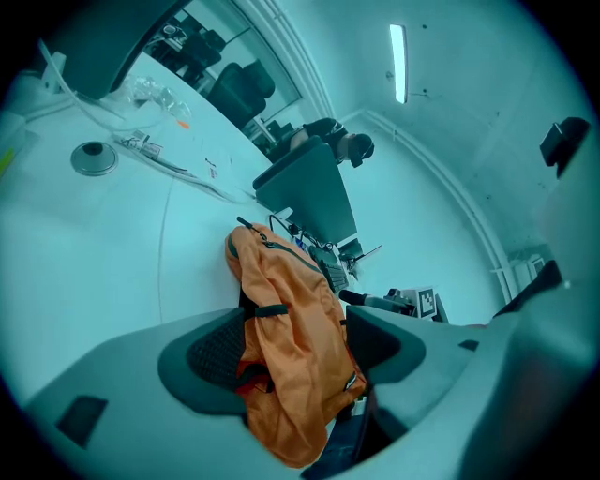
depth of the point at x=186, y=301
Looks like 4.7 in.
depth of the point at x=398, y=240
Looks like 70.6 in.
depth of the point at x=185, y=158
Looks like 7.8 in.
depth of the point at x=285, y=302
Looks like 5.6 in.
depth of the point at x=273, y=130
Looks like 96.3 in.
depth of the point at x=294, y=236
Looks like 20.3 in.
